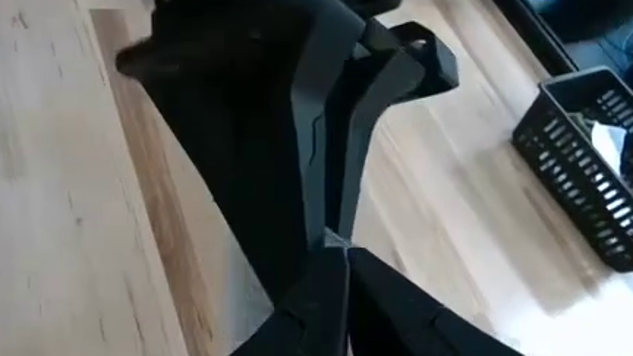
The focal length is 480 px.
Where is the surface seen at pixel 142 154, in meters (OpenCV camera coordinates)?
(-0.091, -0.012, 0.246)

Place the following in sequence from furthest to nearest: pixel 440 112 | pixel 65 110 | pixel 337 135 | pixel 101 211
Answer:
1. pixel 440 112
2. pixel 65 110
3. pixel 101 211
4. pixel 337 135

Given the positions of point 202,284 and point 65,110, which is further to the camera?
point 65,110

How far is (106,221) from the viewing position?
0.219 meters

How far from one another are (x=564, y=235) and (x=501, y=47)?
200 millimetres

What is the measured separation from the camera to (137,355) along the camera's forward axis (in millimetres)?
194

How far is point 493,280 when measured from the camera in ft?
0.963

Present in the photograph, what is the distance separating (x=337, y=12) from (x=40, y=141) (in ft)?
0.596

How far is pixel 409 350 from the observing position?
0.062 m

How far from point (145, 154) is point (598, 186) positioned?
0.960ft

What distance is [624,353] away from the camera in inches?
11.96

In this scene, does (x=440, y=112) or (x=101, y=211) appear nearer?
(x=101, y=211)

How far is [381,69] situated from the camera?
5.82 inches

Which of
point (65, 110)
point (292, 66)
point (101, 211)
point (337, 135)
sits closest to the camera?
point (292, 66)

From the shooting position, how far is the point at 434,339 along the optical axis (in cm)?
6.4

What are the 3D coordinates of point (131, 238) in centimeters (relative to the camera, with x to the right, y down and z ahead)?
(-8.7, 2.8, 22.0)

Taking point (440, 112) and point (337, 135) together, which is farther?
point (440, 112)

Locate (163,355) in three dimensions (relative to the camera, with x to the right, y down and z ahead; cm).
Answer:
(-6.5, 7.5, 19.8)

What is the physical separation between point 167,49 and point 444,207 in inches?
9.30

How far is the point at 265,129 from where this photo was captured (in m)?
0.115

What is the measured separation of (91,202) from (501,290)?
0.778ft

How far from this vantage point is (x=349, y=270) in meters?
0.092

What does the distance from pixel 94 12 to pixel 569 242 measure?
0.352 m
